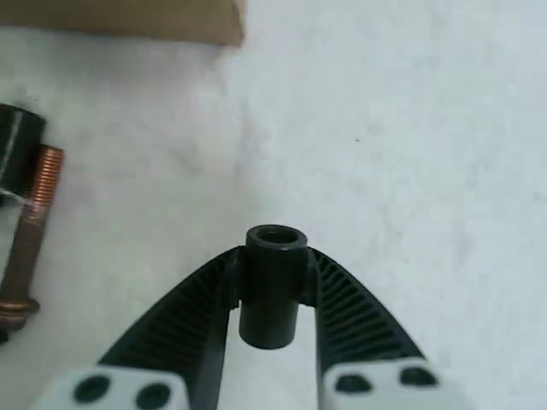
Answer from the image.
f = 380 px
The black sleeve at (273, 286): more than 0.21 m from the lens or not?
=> no
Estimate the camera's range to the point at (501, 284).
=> 15.8 cm
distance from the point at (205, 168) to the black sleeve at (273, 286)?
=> 6.6 cm
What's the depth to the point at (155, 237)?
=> 16.1 cm
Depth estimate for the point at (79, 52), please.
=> 15.8 cm
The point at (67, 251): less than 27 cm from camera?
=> yes
